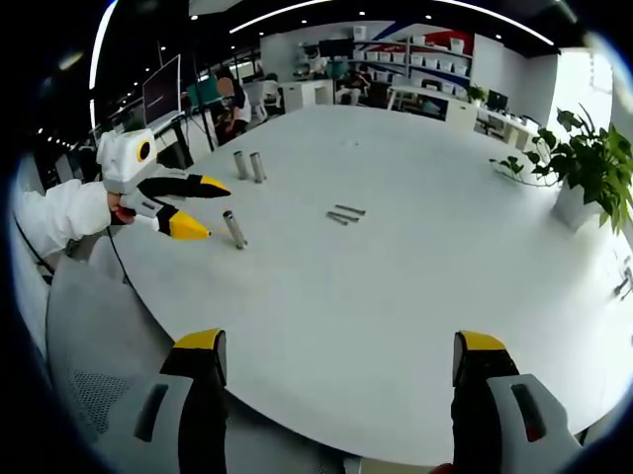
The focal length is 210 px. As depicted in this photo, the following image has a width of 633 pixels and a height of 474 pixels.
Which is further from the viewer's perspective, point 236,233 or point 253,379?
point 236,233

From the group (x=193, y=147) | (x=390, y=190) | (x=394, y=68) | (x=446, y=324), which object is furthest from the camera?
(x=394, y=68)

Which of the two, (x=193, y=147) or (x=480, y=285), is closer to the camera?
(x=480, y=285)

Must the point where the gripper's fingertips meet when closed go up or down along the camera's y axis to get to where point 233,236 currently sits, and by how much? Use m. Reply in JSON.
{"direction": "up", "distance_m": 0.069}

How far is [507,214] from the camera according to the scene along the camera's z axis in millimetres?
317

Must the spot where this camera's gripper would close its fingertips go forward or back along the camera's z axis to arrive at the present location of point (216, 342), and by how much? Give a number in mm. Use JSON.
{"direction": "back", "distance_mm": 42}

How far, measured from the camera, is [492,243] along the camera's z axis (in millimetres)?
269

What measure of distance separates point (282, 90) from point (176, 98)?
3124mm

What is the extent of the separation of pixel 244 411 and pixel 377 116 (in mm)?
1018

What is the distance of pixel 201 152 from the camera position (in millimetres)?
1726

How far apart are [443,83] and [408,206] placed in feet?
17.319

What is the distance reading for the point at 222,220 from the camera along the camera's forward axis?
0.336 m

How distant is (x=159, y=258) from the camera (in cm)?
28.2

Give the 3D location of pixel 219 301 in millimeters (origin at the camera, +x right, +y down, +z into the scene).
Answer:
(-138, 75, 229)

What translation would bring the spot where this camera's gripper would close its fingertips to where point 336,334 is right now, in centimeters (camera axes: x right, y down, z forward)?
(0.4, 3.4, 7.5)

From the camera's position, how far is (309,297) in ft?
0.762

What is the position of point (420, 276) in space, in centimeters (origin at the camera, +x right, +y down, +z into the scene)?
(11.4, 4.4, 24.1)

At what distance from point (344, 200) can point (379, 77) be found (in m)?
5.374

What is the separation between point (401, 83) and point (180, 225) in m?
5.116

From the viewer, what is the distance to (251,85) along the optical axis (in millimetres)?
2355

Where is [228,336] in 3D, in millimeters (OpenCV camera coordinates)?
(-112, 107, 199)

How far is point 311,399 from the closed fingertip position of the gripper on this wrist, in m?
0.093

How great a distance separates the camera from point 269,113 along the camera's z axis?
299.7 cm

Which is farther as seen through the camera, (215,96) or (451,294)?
(215,96)

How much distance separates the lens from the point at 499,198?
354 millimetres

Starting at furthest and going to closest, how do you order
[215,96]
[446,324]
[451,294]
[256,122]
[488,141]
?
[256,122]
[215,96]
[488,141]
[451,294]
[446,324]

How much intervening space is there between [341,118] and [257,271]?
0.737 meters
